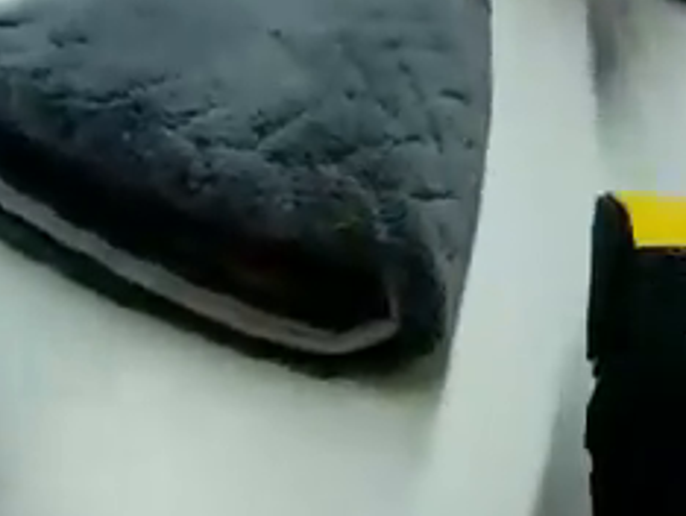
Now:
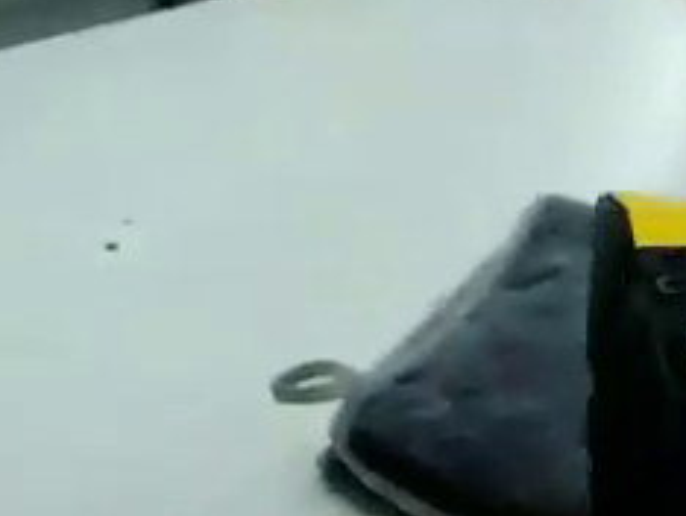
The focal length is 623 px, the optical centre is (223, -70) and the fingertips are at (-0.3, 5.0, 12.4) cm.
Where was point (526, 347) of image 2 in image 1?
[162, 1]
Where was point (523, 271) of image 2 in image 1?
out of view
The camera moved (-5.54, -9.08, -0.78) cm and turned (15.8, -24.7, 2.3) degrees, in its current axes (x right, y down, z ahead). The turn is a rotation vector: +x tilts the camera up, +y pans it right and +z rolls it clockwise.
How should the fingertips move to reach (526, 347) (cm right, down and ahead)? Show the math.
Match in image 1: (162, 1)
Lens distortion: too large to triangulate
Estimated depth ~ 18.3 cm
Right of the camera ~ 12.0 cm
Down from the camera ~ 16.5 cm
From the fingertips = (right, down, depth) - fingertips = (12.0, 16.5, 18.3) - (-0.3, 5.0, 12.4) = (12.3, 11.5, 5.9) cm
Is that point where the fingertips would close? no
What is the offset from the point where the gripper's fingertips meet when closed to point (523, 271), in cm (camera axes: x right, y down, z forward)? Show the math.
Match in image 1: out of view, so can't triangulate
Estimated depth ~ 23.7 cm
Right of the camera ~ 14.2 cm
Down from the camera ~ 16.1 cm
From the fingertips = (right, down, depth) - fingertips = (14.2, 16.1, 23.7) - (-0.3, 5.0, 12.4) = (14.5, 11.1, 11.3) cm
Is that point where the fingertips would close? no
